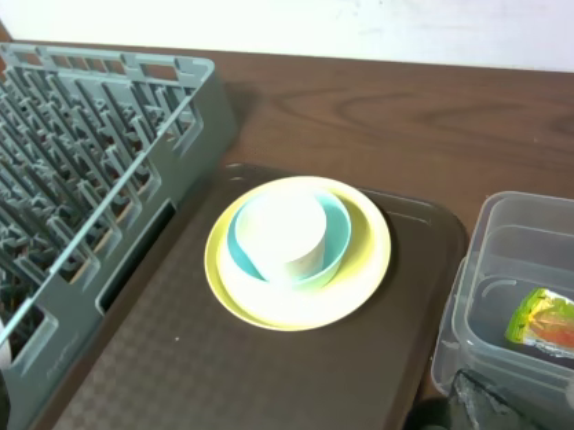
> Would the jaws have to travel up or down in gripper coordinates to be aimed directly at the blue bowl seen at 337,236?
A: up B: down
B: down
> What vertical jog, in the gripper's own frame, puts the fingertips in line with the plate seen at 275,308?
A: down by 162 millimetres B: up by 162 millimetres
A: down by 162 millimetres
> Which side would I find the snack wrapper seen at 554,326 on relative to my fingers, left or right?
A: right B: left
A: right
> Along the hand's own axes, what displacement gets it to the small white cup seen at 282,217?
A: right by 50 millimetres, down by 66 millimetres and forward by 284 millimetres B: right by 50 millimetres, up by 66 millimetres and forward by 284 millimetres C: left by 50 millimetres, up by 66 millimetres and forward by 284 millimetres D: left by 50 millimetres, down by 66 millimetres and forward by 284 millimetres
A: right by 50 millimetres, down by 66 millimetres and forward by 284 millimetres
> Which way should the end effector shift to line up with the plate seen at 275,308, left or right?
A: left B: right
B: right
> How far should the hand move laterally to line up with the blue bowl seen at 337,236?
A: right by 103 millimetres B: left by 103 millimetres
A: right by 103 millimetres
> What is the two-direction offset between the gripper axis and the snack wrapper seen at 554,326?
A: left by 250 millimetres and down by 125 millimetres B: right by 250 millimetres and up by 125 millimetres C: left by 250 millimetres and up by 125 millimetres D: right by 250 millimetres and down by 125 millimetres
D: right by 250 millimetres and down by 125 millimetres
